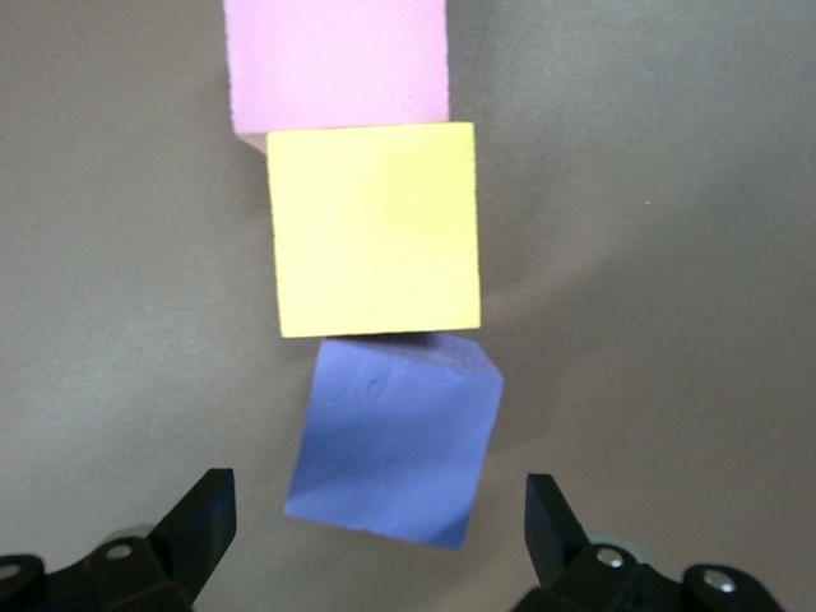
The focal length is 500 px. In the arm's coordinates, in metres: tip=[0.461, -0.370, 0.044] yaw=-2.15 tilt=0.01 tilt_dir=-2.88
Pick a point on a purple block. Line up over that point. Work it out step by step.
Purple block: pixel (403, 407)
Going straight down, the gripper lands at: (380, 498)
Offset right in the picture: about 0.008 m
Offset up in the picture: about 0.033 m
Picture right, in the arm's axes = (cos(yaw), sin(yaw)) = (cos(-2.15), sin(-2.15)) = (-0.547, -0.837)
Picture up, in the arm's axes = (-sin(yaw), cos(yaw)) = (0.837, -0.547)
Move = offset right * picture right + offset up * picture up = 0.008 * (-0.547, -0.837) + 0.033 * (0.837, -0.547) = (0.023, -0.025) m
Goal = tip + move = (0.461, -0.370) + (0.023, -0.025) = (0.484, -0.395) m
Length of the move = sqrt(0.023^2 + (-0.025)^2) = 0.034 m
Lined up already (within 0.02 m)? 0.034 >= 0.02, so no
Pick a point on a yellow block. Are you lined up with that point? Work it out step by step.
Yellow block: pixel (375, 203)
Going straight down, the gripper lands at: (380, 498)
Offset right in the picture: about 0.002 m
Offset up in the picture: about 0.095 m
Picture right, in the arm's axes = (cos(yaw), sin(yaw)) = (cos(-2.15), sin(-2.15)) = (-0.547, -0.837)
Picture up, in the arm's axes = (-sin(yaw), cos(yaw)) = (0.837, -0.547)
Move = offset right * picture right + offset up * picture up = 0.002 * (-0.547, -0.837) + 0.095 * (0.837, -0.547) = (0.078, -0.054) m
Goal = tip + move = (0.461, -0.370) + (0.078, -0.054) = (0.539, -0.424) m
Length of the move = sqrt(0.078^2 + (-0.054)^2) = 0.095 m
Lined up (within 0.02 m)? 0.095 >= 0.02, so no
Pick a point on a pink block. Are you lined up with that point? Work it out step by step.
Pink block: pixel (313, 63)
Going straight down, the gripper lands at: (380, 498)
Offset right in the picture: about -0.014 m
Offset up in the picture: about 0.135 m
Picture right, in the arm's axes = (cos(yaw), sin(yaw)) = (cos(-2.15), sin(-2.15)) = (-0.547, -0.837)
Picture up, in the arm's axes = (-sin(yaw), cos(yaw)) = (0.837, -0.547)
Move = offset right * picture right + offset up * picture up = -0.014 * (-0.547, -0.837) + 0.135 * (0.837, -0.547) = (0.121, -0.062) m
Goal = tip + move = (0.461, -0.370) + (0.121, -0.062) = (0.582, -0.432) m
Length of the move = sqrt(0.121^2 + (-0.062)^2) = 0.136 m
Lined up (within 0.02 m)? 0.136 >= 0.02, so no
